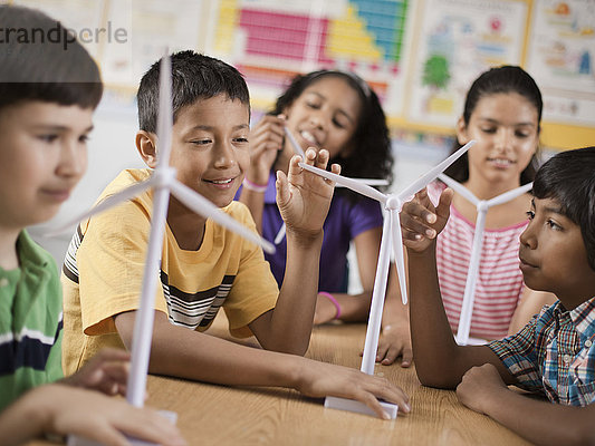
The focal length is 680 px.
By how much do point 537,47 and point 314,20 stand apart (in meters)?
1.29

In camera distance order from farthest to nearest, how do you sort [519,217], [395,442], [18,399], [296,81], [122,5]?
[122,5], [296,81], [519,217], [395,442], [18,399]

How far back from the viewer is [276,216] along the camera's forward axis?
236 cm

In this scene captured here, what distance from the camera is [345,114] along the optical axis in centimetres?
239

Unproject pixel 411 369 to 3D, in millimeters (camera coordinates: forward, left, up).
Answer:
(1541, -259, -334)

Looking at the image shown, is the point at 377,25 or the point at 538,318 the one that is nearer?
the point at 538,318

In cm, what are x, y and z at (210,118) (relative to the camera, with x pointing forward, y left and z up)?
(141, 18, 22)

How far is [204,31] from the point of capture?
3.86m

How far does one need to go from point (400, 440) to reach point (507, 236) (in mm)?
1251

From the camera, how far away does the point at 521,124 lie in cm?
210

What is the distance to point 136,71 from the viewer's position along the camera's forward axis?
157 inches

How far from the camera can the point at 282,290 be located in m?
1.51

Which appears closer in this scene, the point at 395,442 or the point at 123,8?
the point at 395,442

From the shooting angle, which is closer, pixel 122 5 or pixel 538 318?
pixel 538 318

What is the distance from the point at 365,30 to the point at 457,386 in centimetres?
289

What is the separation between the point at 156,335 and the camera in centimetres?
114

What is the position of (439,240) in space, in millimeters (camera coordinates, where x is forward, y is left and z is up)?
(2255, -473, -58)

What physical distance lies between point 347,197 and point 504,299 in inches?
25.5

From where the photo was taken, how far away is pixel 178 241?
1497 mm

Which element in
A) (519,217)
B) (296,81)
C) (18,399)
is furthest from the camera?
(296,81)

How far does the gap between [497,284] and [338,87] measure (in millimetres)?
875

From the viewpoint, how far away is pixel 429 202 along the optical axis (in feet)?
4.59

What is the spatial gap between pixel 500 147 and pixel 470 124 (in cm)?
17
